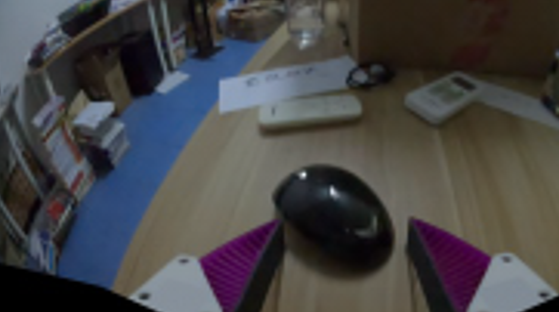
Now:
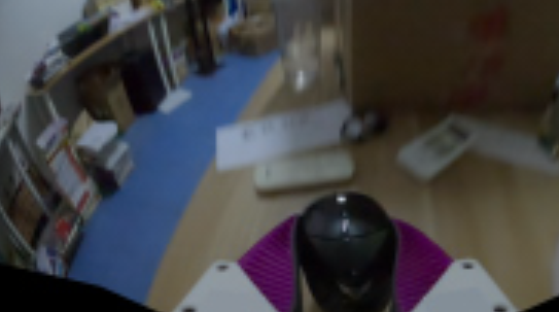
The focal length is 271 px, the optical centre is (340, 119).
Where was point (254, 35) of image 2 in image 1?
[253, 18]
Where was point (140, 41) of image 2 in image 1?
[139, 23]
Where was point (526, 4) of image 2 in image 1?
out of view
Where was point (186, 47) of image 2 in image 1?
[185, 31]
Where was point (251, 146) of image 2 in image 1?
[255, 92]
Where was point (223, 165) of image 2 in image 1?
[226, 109]
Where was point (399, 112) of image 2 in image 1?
[405, 67]
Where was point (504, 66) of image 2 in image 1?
[507, 27]
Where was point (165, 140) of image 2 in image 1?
[161, 120]
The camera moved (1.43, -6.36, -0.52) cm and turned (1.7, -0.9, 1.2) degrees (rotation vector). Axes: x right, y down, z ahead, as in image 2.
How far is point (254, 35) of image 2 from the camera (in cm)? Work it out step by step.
In image 1: (253, 18)
Lens distortion: too large to triangulate
Depth by eye ≈ 230.6 cm
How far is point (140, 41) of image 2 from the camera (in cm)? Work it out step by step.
In image 1: (139, 23)
Lens distortion: too large to triangulate
Depth by eye ≈ 194.5 cm
